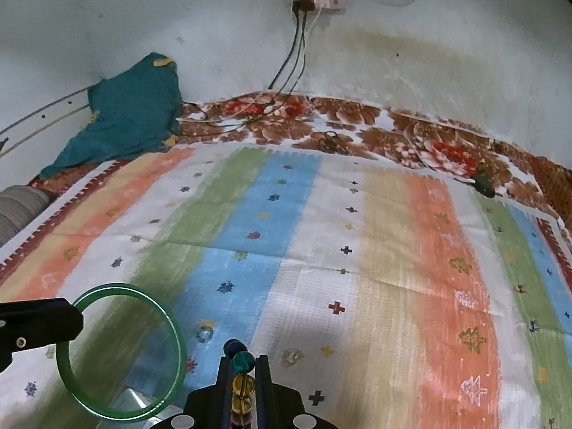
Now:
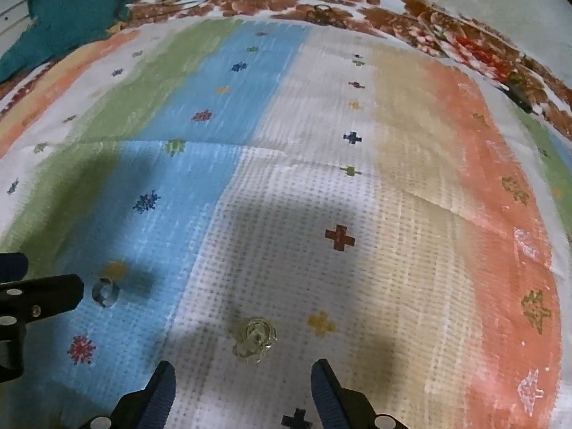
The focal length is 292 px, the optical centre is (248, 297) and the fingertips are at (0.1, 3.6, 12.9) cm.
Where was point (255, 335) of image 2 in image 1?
[291, 356]
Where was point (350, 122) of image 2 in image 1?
[345, 239]
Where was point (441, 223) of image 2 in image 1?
[396, 295]
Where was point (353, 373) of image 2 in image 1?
[345, 376]
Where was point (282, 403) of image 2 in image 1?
[307, 389]
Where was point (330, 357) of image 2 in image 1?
[330, 368]
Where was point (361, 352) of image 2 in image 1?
[349, 365]
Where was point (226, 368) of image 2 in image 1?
[277, 372]
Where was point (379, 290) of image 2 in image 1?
[359, 334]
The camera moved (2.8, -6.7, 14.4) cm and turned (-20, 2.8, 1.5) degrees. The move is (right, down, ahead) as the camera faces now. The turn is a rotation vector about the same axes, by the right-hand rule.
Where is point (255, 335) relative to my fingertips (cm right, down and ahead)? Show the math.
In image 1: (291, 356)
Lens distortion: small
Corrected for the turn = (291, 356) rotated by (20, -2.8, -1.5) degrees = (276, 252)
Parallax in y = 252 - 335 = -83 px
Pixels from centre = 252 - 297 = -45 px
Depth = (focal length × move down - pixels from centre × move ahead) / parallax = (292 × (-6.7) - (-45) × 14.4) / (-83) = (-1956.4 - (-648)) / (-83) = -1308.4 / (-83) = 15.8 cm
Right of the camera = (x - centre x) × depth / focal length = (255 - 248) × 15.8 / 292 = 0.4 cm
Down from the camera = (y - centre y) × depth / focal length = (335 - 297) × 15.8 / 292 = 2.1 cm
Offset = (right, down, depth) - fingertips = (0.4, 2.1, 15.8) - (0.1, 3.6, 12.9) = (0.3, -1.5, 2.9) cm
Would the fingertips close on that exact spot? no
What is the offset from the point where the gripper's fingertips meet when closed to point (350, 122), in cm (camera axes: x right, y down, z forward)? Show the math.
In image 1: (345, 239)
Lens distortion: too large to triangulate
Estimated depth ≈ 22.2 cm
Right of the camera ≈ 9.5 cm
Down from the camera ≈ -16.2 cm
Offset = (right, down, depth) - fingertips = (9.5, -16.2, 22.2) - (0.1, 3.6, 12.9) = (9.4, -19.8, 9.3) cm
Would the fingertips close on that exact spot? no
